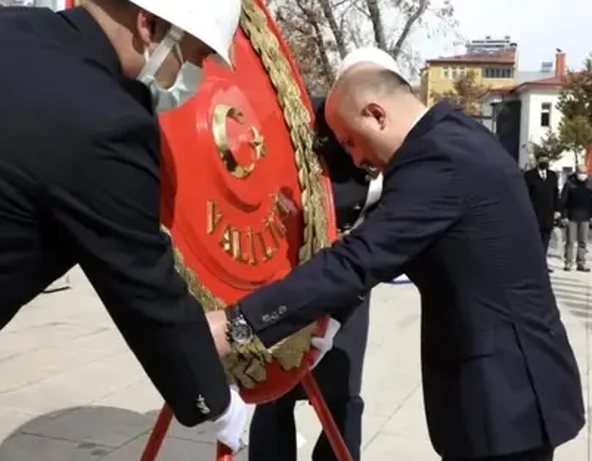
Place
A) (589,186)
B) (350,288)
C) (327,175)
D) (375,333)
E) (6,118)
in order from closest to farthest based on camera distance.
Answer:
1. (6,118)
2. (350,288)
3. (327,175)
4. (375,333)
5. (589,186)

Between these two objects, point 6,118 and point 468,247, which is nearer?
point 6,118

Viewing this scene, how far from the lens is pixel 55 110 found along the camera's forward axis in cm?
146

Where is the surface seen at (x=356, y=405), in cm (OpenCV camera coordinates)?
(23, 66, 362)

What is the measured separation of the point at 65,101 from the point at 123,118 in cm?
10

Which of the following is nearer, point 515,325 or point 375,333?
point 515,325

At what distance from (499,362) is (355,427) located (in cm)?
143

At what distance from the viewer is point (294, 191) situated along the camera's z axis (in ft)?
8.69

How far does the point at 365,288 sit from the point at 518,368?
418mm

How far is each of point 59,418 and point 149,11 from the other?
406cm

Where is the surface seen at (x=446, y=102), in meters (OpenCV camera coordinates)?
(0.38, -0.32, 2.43)

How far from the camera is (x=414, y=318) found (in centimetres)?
962

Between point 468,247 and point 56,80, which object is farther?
point 468,247

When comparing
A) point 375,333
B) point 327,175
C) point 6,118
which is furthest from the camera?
point 375,333

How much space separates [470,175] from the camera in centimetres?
228

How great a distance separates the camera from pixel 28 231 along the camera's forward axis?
5.05 feet

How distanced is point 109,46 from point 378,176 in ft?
5.19

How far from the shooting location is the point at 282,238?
259cm

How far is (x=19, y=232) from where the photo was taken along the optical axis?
153 centimetres

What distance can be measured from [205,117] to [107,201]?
2.69 feet

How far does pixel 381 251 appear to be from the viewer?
87.1 inches

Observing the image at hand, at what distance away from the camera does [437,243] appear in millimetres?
2293

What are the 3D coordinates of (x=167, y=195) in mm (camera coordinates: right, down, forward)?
(-293, -79, 2156)
